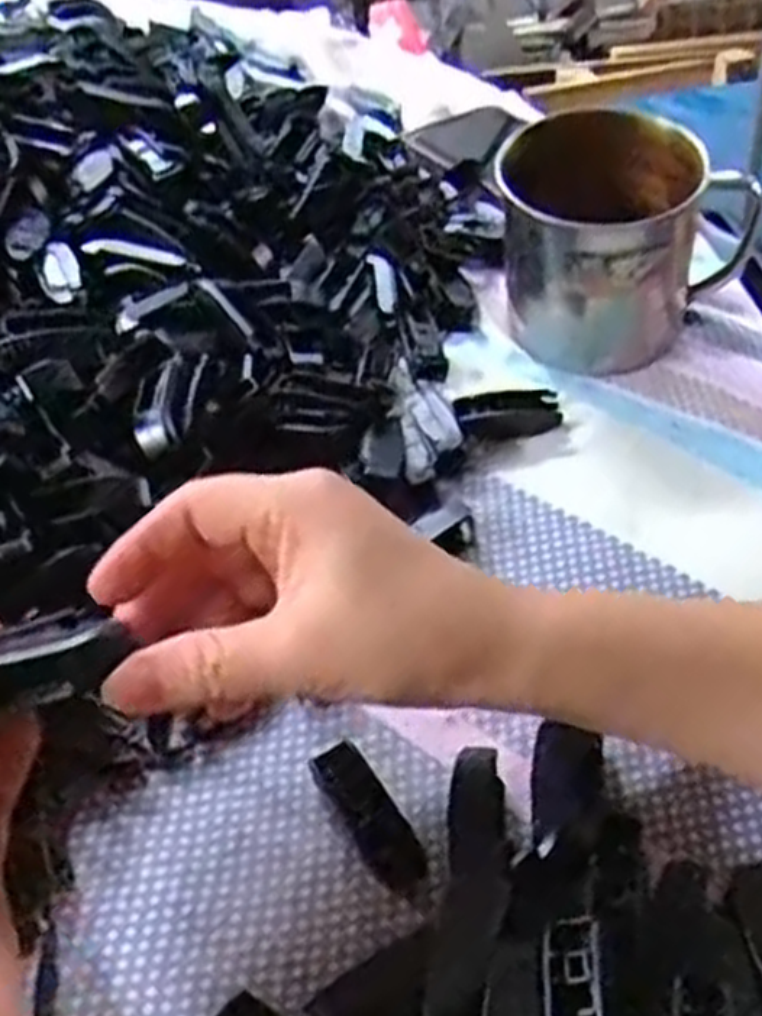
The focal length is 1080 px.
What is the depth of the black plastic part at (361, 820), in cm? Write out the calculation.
Edges: (329, 748), (416, 892)
Actual size ≈ 5.4 cm
Apparent size = √((416 − 329)² + (892 − 748)²) = 168 px
Depth = focal length × actual size ÷ apparent size = 1080 × 5.4 ÷ 168 = 34.7 cm
